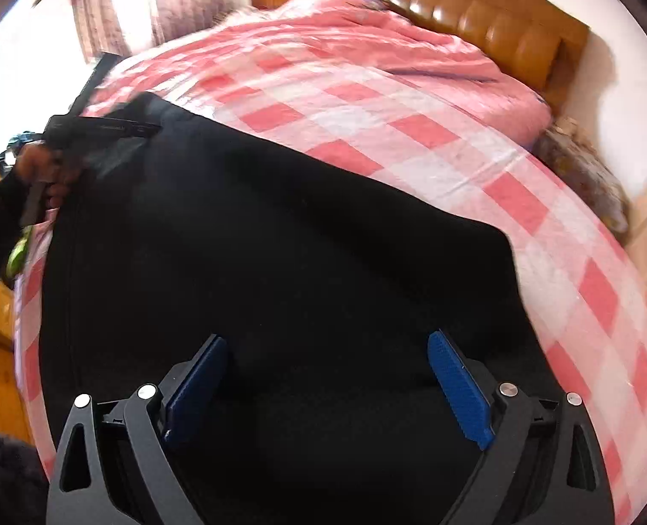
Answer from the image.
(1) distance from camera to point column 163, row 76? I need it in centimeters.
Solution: I'd estimate 46.0 centimeters.
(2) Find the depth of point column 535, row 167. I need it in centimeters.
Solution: About 20.8 centimeters from the camera.
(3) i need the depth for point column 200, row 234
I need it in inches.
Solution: The camera is 5.7 inches from point column 200, row 234.
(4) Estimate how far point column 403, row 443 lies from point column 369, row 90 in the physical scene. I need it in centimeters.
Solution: Around 36.3 centimeters, point to point.
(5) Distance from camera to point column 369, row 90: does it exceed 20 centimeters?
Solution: Yes
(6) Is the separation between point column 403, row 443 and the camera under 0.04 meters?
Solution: No
